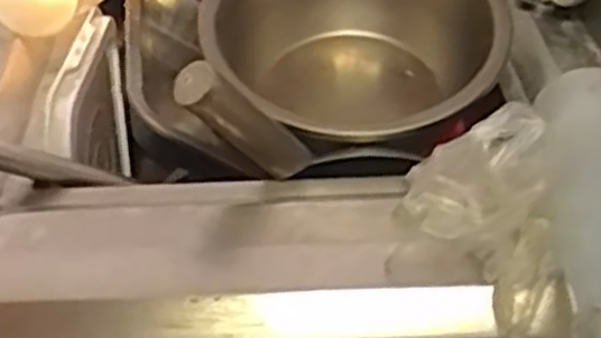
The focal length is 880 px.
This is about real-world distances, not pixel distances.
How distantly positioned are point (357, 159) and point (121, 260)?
0.623 feet

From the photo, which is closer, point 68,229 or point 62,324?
point 62,324

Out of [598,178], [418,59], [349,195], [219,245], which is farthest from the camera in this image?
[418,59]

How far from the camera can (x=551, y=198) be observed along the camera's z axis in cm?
51.5

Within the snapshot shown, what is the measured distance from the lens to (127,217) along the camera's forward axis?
57.6cm

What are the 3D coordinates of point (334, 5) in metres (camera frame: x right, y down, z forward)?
(0.030, -0.146, 0.780)

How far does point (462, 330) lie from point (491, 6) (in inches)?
13.13

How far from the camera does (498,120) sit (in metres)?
0.532

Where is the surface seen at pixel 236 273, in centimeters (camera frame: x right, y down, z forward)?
(-3.9, 6.3, 53.2)

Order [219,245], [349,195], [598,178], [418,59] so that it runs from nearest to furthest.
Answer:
[598,178] < [219,245] < [349,195] < [418,59]

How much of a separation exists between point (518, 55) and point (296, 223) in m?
0.297

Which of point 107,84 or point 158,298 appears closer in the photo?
point 158,298

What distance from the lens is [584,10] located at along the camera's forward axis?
74.3 cm

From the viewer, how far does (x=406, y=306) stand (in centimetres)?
52.4

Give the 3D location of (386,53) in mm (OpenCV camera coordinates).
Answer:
(83, -112, 849)

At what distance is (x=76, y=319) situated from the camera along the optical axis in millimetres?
517

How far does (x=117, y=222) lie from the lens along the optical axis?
1.884 feet

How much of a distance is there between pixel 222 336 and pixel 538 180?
0.207m

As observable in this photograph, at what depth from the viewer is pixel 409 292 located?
52.5 cm

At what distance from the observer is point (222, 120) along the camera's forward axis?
0.558 meters

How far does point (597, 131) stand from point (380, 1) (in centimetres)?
36.2

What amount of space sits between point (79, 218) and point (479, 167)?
26.1 cm
